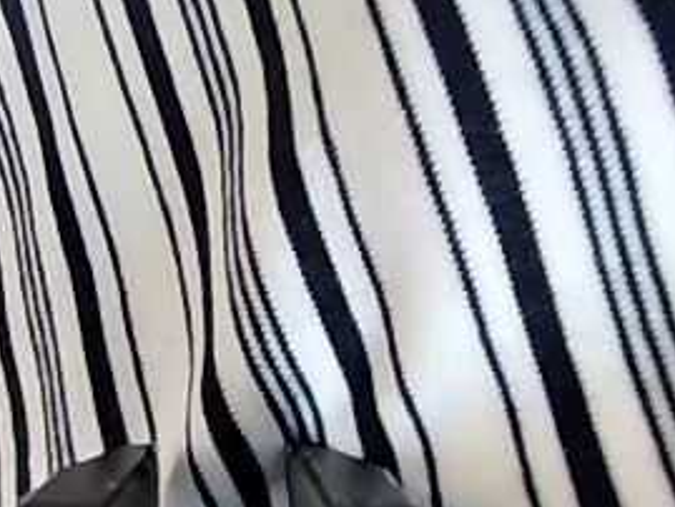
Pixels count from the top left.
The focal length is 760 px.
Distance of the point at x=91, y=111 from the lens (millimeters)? The depth is 119 mm.
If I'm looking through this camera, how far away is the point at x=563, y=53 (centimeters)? I'd estimate 9.0 cm.
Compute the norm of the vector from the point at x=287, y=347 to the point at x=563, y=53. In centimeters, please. Roughly 4.4 cm.
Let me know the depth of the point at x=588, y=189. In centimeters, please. Somewhere near 8.7 cm.
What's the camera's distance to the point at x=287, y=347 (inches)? It's 3.8 in away.
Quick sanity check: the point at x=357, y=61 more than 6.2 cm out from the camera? yep
